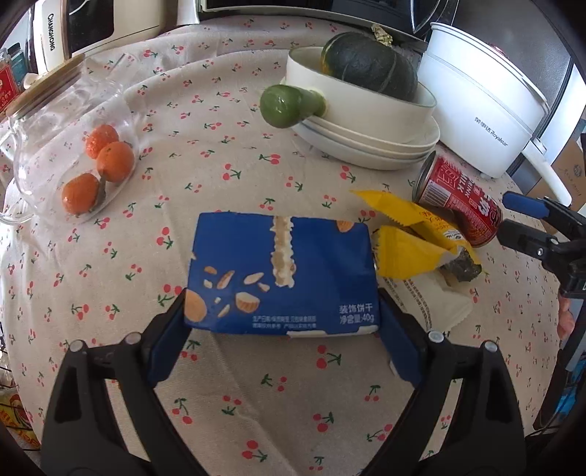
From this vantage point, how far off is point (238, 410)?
Close to 9.2 centimetres.
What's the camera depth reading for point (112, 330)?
It's about 10.3 centimetres away.
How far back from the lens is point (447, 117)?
Maybe 21.2 centimetres.
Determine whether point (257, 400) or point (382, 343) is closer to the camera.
Point (257, 400), I think.
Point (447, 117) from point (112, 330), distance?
Just about 40.8 centimetres.
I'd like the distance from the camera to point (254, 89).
I'd say 25.8 centimetres.
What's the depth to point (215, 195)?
Somewhere near 16.4 centimetres.
